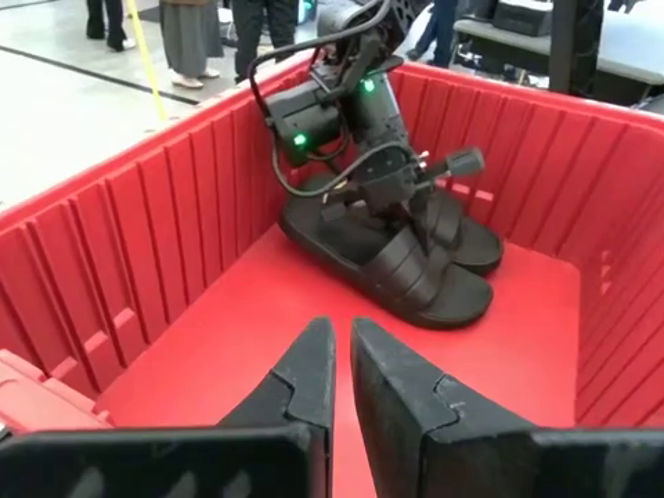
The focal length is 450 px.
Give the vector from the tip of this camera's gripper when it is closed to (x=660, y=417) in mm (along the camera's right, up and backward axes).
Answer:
(203, -85, -182)

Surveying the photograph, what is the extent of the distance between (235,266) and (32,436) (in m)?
0.503

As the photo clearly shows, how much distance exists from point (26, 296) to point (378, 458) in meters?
0.284

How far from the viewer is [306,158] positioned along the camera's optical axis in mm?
471

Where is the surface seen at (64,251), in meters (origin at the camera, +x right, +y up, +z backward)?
(-0.183, -0.001, -0.293)

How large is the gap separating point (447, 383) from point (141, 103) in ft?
10.084

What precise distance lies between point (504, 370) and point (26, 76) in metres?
3.564

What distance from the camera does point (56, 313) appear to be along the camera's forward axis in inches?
11.93

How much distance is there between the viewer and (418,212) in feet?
1.645

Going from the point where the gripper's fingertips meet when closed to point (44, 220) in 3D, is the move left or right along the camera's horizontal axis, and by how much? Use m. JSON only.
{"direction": "left", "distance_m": 0.186}

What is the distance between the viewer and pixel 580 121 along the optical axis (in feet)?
1.683

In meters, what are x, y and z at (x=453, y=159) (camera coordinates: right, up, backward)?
(0.124, 0.092, -0.473)

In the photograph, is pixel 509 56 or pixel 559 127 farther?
pixel 509 56

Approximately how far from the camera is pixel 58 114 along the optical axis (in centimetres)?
253.1

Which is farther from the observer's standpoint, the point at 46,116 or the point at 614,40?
the point at 46,116

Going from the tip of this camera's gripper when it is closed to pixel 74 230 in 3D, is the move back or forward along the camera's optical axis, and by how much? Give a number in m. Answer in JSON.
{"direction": "forward", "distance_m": 0.185}

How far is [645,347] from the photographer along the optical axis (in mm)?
347

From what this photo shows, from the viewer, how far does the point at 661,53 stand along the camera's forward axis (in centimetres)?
96.8

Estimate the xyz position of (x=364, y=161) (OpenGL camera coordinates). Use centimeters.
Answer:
(3.2, 9.0, -46.5)

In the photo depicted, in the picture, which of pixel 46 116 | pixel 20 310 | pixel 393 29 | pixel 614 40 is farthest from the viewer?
pixel 46 116

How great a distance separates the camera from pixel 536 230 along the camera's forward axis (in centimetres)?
60.2

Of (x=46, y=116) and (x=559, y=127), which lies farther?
(x=46, y=116)

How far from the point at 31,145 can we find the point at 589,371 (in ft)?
8.672

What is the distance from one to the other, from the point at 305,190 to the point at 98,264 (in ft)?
1.107

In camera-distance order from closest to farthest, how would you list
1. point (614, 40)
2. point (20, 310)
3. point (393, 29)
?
point (20, 310) < point (393, 29) < point (614, 40)

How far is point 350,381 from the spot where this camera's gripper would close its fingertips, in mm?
333

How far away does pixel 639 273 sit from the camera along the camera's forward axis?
411 mm
